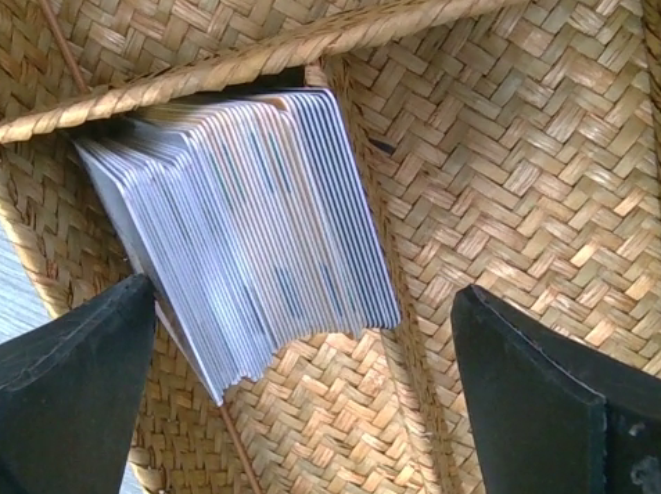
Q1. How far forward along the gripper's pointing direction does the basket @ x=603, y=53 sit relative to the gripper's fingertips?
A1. The basket @ x=603, y=53: 7 cm.

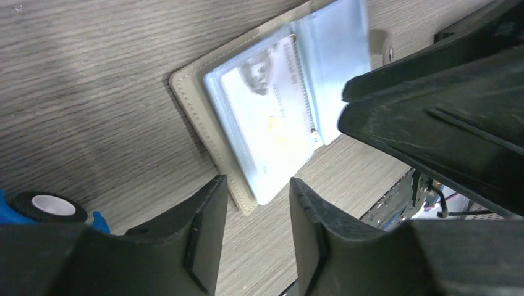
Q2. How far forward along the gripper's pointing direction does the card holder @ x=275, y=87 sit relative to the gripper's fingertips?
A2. The card holder @ x=275, y=87: 5 cm.

